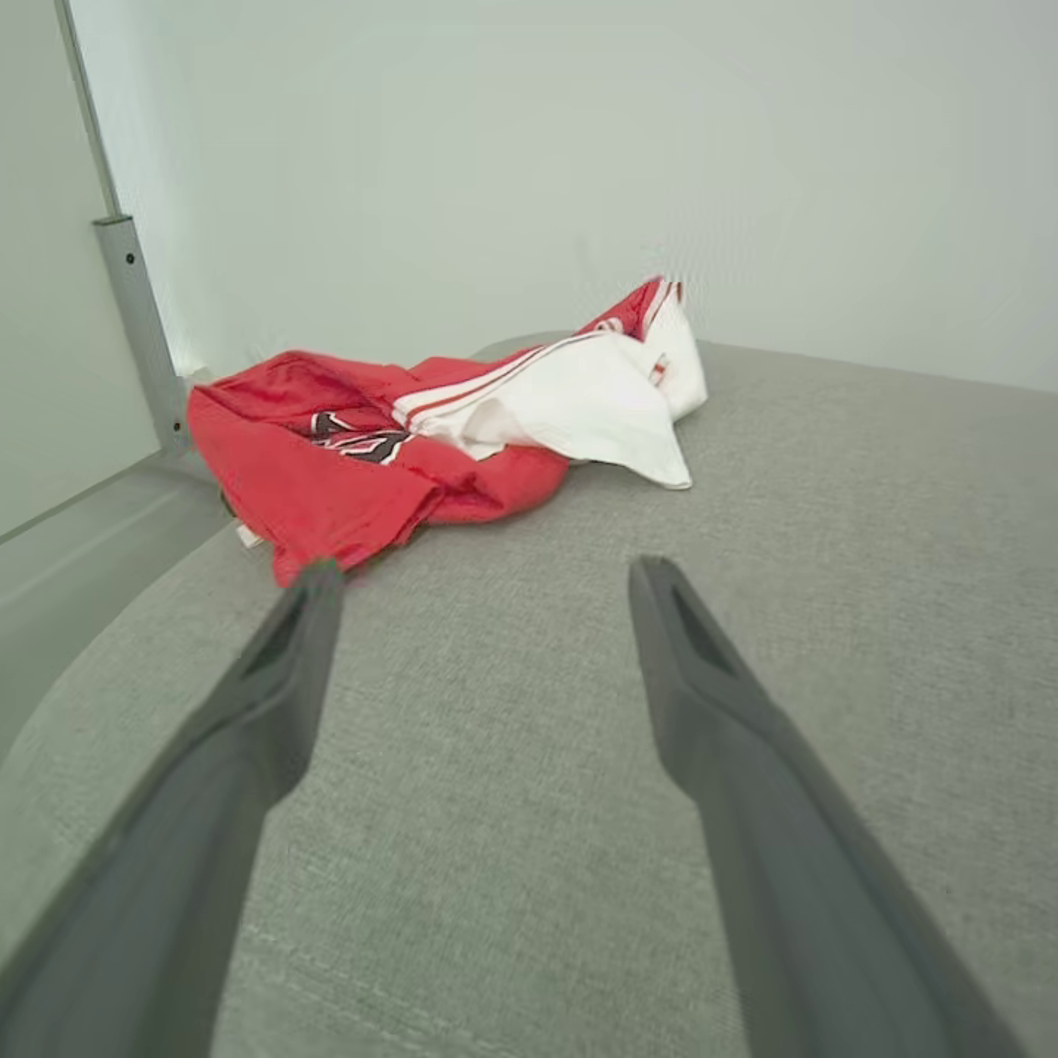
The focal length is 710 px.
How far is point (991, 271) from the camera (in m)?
0.56
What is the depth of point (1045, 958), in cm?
17.4
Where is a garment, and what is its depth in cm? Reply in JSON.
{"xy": [341, 472], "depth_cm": 31.3}
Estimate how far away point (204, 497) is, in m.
1.03
